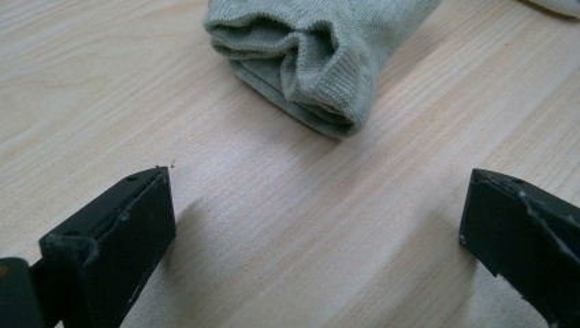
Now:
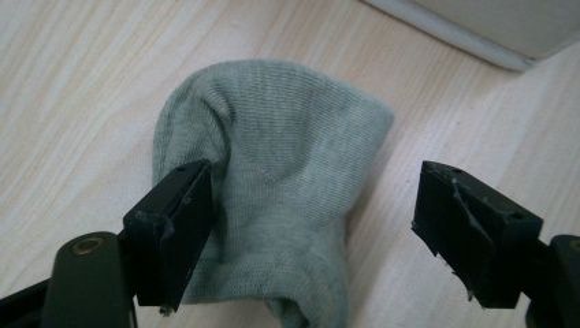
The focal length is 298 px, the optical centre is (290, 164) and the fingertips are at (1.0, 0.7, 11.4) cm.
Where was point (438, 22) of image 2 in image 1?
out of view
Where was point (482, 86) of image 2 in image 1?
[534, 25]
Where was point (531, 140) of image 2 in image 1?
out of view
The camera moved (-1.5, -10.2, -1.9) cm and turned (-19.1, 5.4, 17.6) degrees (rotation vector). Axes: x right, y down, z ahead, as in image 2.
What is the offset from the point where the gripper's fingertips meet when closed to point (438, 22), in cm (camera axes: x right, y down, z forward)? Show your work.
Same point in image 1: out of view, so can't triangulate
Depth by eye ≈ 12.6 cm
Right of the camera = (x - centre x) * depth / focal length = (438 - 290) * 12.6 / 298 = 6.3 cm
Down from the camera = (y - centre y) * depth / focal length = (22 - 164) * 12.6 / 298 = -6.0 cm
Offset = (right, down, depth) - fingertips = (6.3, -6.0, 12.6) - (1.0, 0.7, 11.4) = (5.3, -6.7, 1.2) cm
If I closed now, would that point be between the fingertips? no
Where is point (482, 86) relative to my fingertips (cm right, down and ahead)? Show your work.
Same point in image 1: (534, 25)
Lens distortion: small
With the camera's turn undone = (534, 25) rotated by (19.1, -5.4, -17.6) degrees = (474, -194)
Parallax in y = -194 - 86 = -280 px
Pixels from centre = -194 - 164 = -358 px
Depth = (focal length * move down - pixels from centre * move ahead) / parallax = (298 * (-10.2) - (-358) * (-1.9)) / (-280) = (-3039.6 - 680.2) / (-280) = -3719.8 / (-280) = 13.3 cm
Right of the camera = (x - centre x) * depth / focal length = (482 - 290) * 13.3 / 298 = 8.6 cm
Down from the camera = (y - centre y) * depth / focal length = (86 - 164) * 13.3 / 298 = -3.5 cm
Offset = (right, down, depth) - fingertips = (8.6, -3.5, 13.3) - (1.0, 0.7, 11.4) = (7.6, -4.2, 1.9) cm
If I closed now, would that point be between the fingertips? no
